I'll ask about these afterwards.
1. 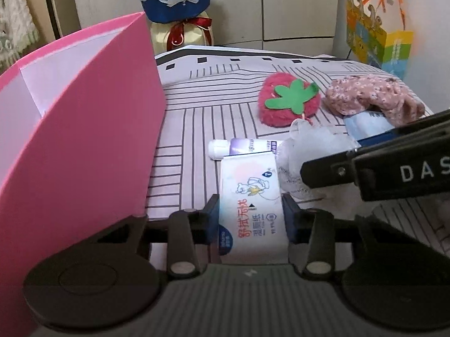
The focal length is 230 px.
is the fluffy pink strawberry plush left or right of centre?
Right.
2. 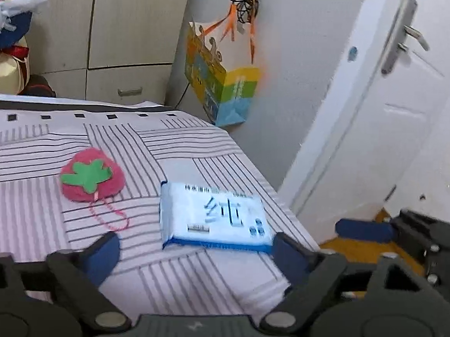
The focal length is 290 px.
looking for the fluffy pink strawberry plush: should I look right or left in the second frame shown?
Left.
